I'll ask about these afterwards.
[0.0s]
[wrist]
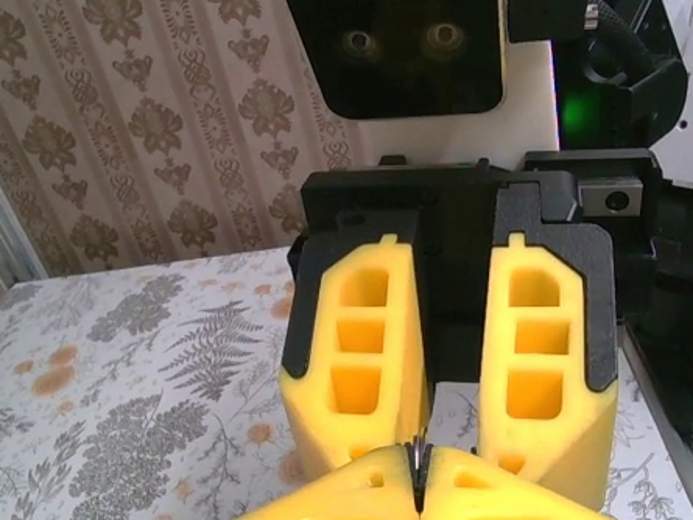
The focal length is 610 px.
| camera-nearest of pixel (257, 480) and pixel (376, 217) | pixel (376, 217) |
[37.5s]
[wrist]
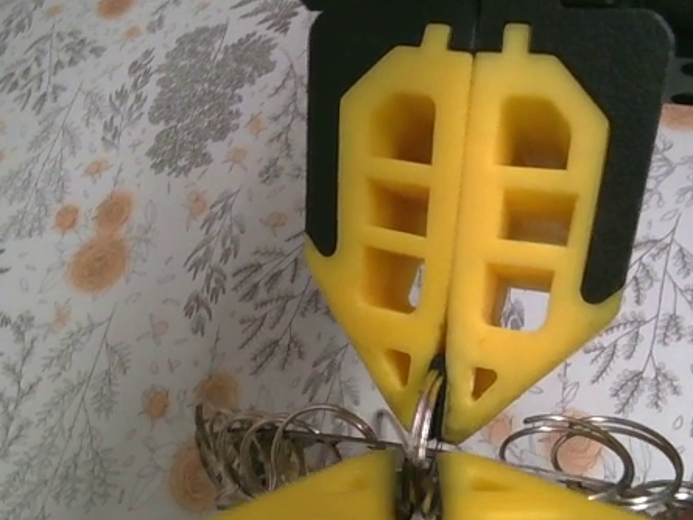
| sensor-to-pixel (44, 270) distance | 44.7cm |
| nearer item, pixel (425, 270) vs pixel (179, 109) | pixel (425, 270) |
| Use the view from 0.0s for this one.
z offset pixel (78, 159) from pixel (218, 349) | 19.4cm |
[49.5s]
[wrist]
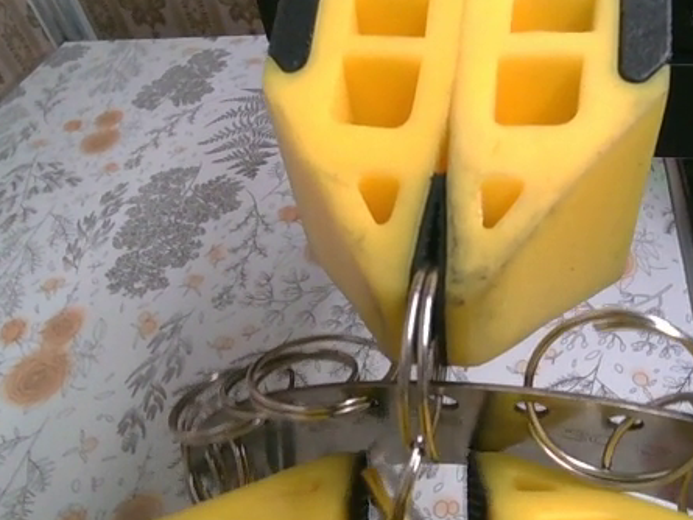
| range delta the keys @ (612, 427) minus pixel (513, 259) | 2.6cm |
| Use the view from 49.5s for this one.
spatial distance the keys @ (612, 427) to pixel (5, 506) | 38.6cm |
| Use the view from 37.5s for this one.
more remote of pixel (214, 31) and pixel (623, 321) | pixel (214, 31) |
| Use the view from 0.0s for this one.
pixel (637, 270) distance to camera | 15.4cm |
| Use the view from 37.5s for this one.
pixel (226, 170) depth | 44.2cm |
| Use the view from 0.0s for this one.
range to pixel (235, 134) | 75.6cm |
